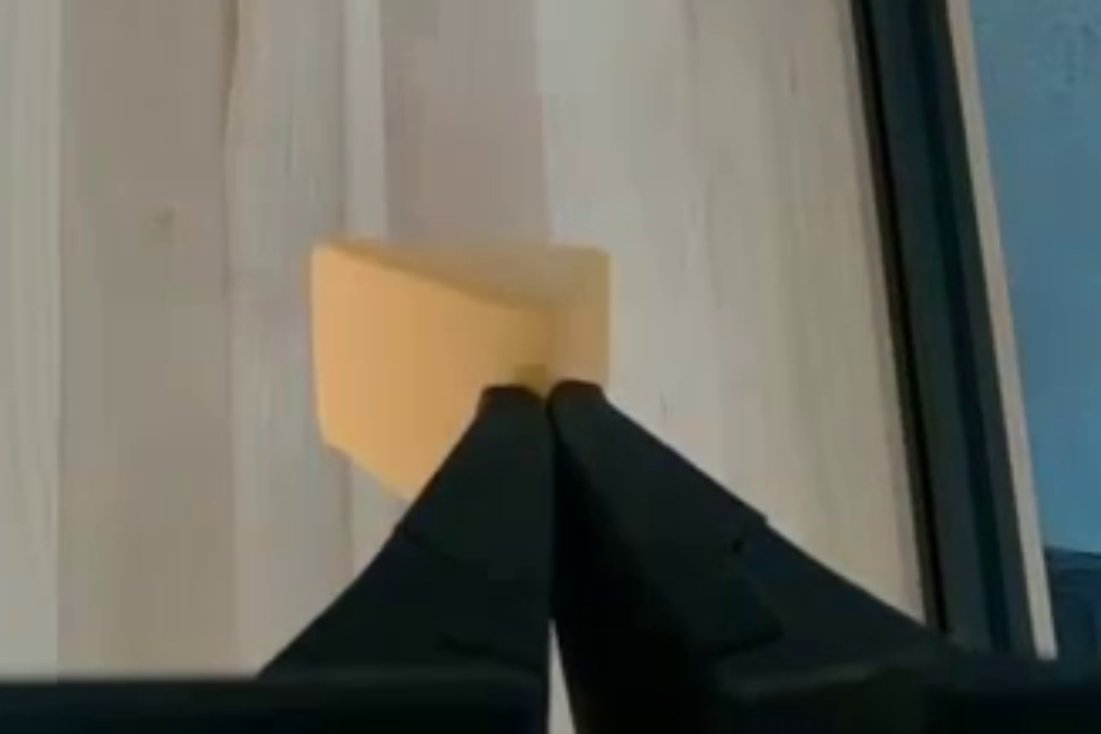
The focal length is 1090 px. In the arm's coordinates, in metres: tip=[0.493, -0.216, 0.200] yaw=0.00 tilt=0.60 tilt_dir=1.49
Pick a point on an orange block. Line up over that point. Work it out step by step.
Orange block: at (446, 321)
Spot straight below the gripper: (431, 500)
Error right in the image ~ -0.008 m
Error up in the image ~ 0.018 m
Image right, in the arm's axes = (cos(yaw), sin(yaw)) = (cos(0.00), sin(0.00)) = (1.000, 0.000)
Image up, in the arm's axes = (-sin(yaw), cos(yaw)) = (0.000, 1.000)
Move = error right * image right + error up * image up = -0.008 * (1.000, 0.000) + 0.018 * (0.000, 1.000) = (-0.008, 0.018) m
Target = tip + move = (0.493, -0.216) + (-0.008, 0.018) = (0.485, -0.198) m
Length of the move = sqrt((-0.008)**2 + 0.018**2) = 0.01970 m
Lined up already (within 0.02 m)? 0.01970 < 0.02, so yes
